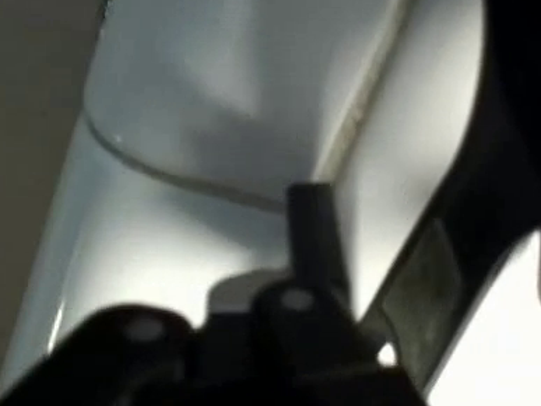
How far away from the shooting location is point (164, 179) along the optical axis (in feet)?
0.559

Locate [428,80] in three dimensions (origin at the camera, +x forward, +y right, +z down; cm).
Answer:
(16.1, 2.5, -1.9)

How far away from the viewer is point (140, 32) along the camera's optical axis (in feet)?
0.521

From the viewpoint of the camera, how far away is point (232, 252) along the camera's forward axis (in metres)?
0.179

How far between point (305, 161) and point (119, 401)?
0.229 ft

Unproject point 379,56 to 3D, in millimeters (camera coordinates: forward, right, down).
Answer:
(158, 17, -23)

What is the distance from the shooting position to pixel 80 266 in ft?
0.599

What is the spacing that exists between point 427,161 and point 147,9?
2.05 inches

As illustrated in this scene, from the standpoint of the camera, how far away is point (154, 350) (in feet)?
0.382

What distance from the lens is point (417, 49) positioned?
15.8 centimetres

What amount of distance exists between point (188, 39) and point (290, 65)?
1.6 cm

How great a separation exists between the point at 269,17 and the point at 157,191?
0.037 m

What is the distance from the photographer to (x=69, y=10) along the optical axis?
116.0cm

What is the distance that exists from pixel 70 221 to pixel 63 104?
1.071 meters

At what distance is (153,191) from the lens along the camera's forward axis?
0.172m

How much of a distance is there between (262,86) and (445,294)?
4.3 cm

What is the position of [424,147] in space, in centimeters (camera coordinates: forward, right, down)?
(16.8, 2.5, -0.9)

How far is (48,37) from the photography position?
1.180 meters
